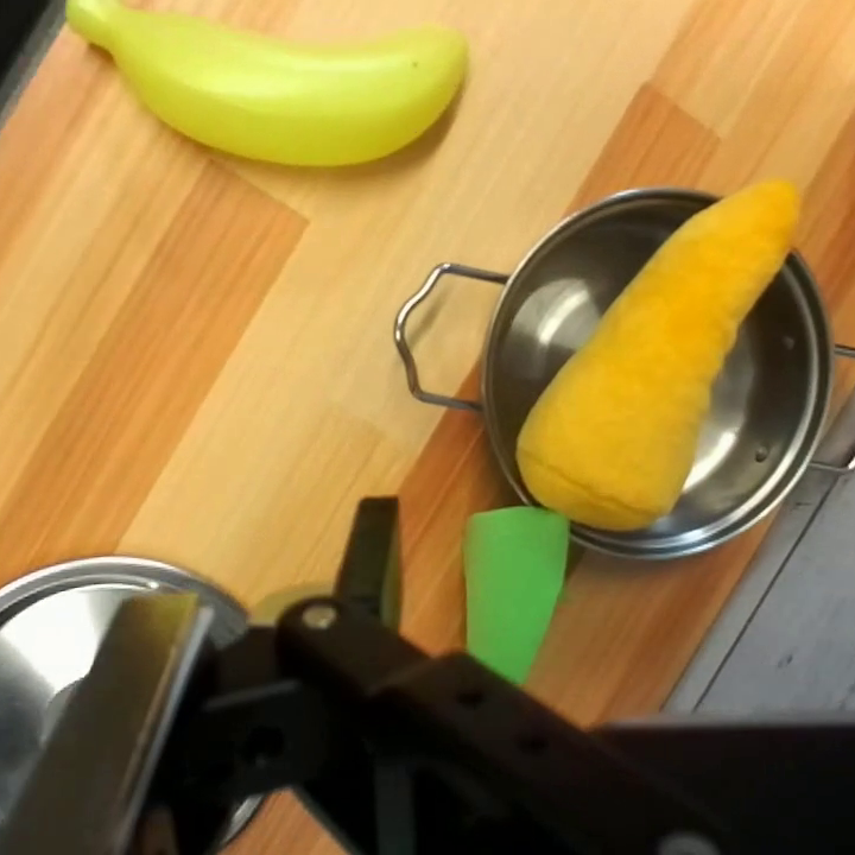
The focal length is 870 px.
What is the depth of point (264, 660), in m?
0.111
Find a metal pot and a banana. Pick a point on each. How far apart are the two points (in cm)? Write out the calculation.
Metal pot: pixel (764, 425), depth ≈ 26.0 cm
Banana: pixel (284, 102), depth ≈ 21.0 cm
Gap in the image plane ≈ 15.2 cm
Depth gap = 26.0 - 21.0 = 5.0 cm
Straight-line distance = √(gap in the image plane² + depth gap²) = √(15.2² + 5.0²) = 16.0 cm
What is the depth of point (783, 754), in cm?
8.6
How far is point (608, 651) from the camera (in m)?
0.280
